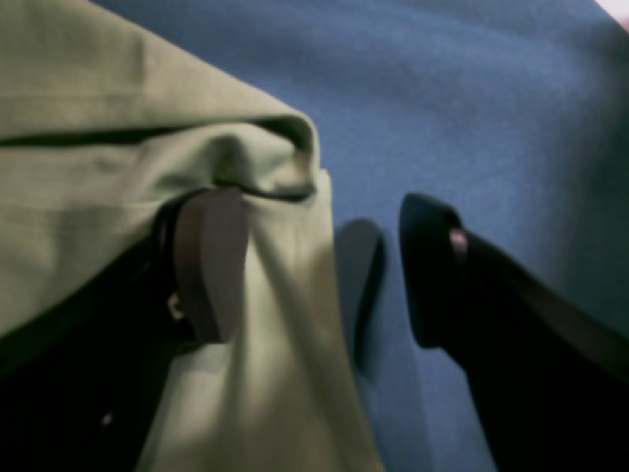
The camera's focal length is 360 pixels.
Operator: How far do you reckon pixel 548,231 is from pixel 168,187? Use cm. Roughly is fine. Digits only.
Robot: 14
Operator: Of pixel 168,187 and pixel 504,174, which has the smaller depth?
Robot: pixel 168,187
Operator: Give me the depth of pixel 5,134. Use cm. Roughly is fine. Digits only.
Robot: 11
